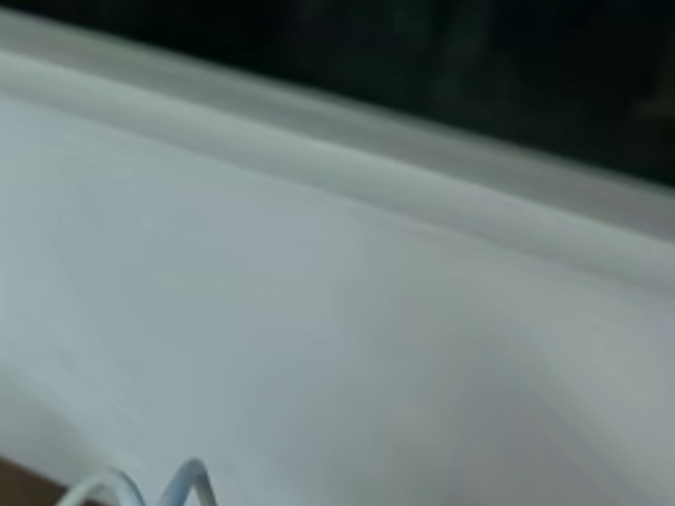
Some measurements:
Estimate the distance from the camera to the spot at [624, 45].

about 44.2 cm

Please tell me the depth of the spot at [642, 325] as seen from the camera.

about 44.0 cm

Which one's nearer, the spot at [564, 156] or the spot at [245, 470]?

the spot at [564, 156]

